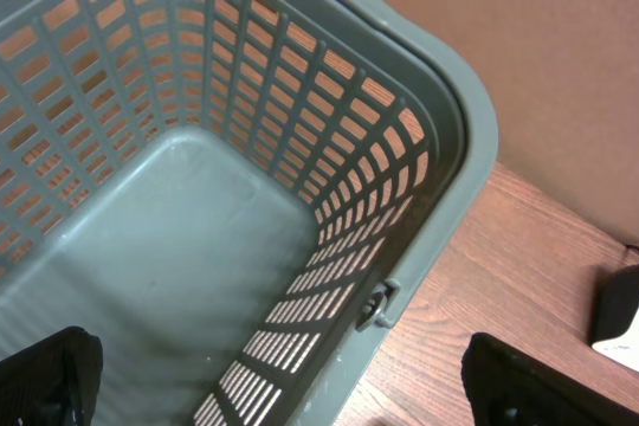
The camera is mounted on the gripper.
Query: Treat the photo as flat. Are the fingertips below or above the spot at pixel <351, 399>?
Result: above
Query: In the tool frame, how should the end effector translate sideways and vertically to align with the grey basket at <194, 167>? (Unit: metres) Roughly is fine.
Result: 0.10 metres left / 0.08 metres down
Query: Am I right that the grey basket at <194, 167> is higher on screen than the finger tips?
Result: yes
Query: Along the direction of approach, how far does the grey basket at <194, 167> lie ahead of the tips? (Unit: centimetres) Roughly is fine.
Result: 37 centimetres
